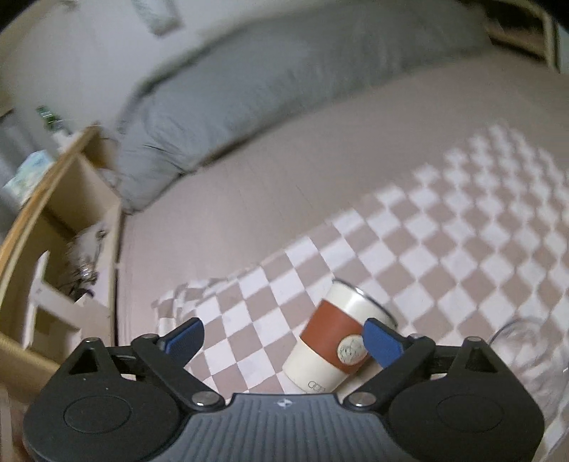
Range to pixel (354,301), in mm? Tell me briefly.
The distance from the camera to pixel (354,301) is 230 mm.
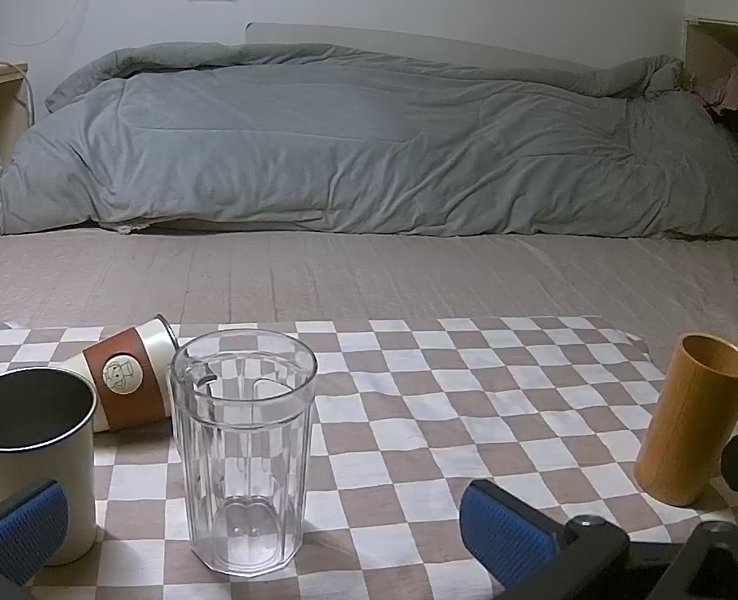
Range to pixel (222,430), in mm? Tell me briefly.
The distance from the camera to pixel (222,430) is 283 mm.
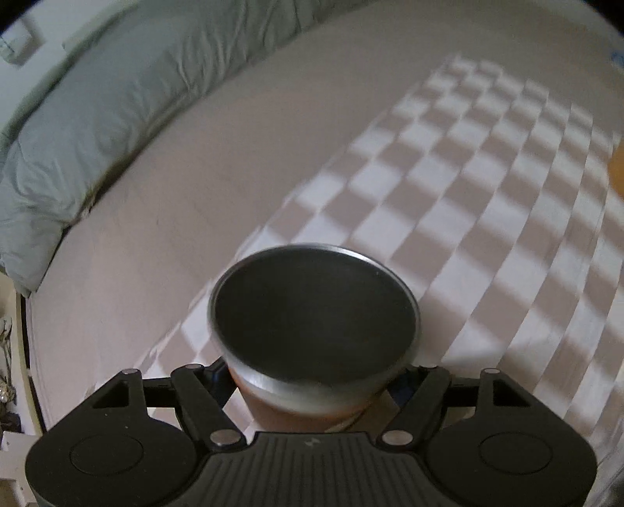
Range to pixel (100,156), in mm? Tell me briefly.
The distance from the camera to pixel (100,156) is 485 mm.
